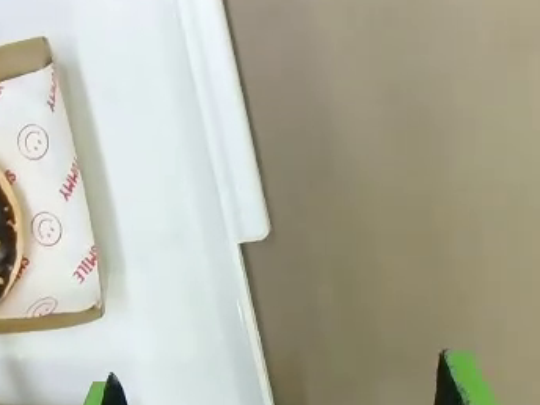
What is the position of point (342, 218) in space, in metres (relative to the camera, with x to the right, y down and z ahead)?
(0.035, 0.008, 0.272)

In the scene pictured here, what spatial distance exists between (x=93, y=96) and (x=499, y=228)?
0.686 ft

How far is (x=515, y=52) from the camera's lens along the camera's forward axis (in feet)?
0.83

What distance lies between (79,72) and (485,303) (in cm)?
23.3

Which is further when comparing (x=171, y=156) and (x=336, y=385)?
(x=336, y=385)

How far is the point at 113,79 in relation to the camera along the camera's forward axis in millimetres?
259

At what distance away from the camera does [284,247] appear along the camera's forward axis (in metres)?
0.28

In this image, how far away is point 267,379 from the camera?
0.894 ft

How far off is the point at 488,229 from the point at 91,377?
0.22 metres

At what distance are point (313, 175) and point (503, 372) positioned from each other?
0.492ft

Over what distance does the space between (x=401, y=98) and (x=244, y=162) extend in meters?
0.08

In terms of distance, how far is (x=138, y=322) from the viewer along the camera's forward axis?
11.08 inches

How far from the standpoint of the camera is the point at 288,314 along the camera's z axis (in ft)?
0.93

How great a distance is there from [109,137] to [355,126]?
0.12 metres

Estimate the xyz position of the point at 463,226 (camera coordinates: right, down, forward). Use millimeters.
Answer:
(95, 12, 269)

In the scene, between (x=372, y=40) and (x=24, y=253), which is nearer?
(x=372, y=40)

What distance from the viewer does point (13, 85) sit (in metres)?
0.26

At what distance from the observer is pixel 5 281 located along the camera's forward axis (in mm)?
259

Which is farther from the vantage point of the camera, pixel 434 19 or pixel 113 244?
pixel 113 244

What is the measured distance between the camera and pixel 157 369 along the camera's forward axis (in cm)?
28.6

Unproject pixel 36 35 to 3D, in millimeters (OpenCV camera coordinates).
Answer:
(-114, -84, 257)
